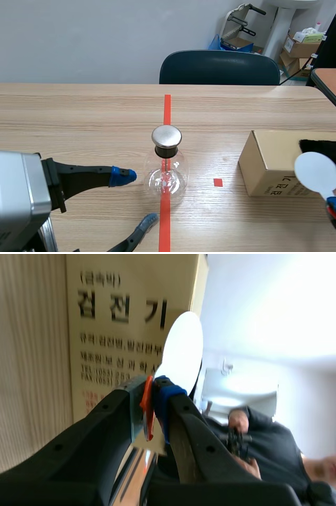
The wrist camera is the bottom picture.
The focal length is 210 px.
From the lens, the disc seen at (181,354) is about 15.7 centimetres away.
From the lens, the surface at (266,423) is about 96.5 centimetres away.
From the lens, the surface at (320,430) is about 231.1 centimetres away.
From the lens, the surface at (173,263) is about 13.8 centimetres away.
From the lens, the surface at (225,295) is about 163.3 centimetres away.
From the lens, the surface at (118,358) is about 17.1 centimetres away.
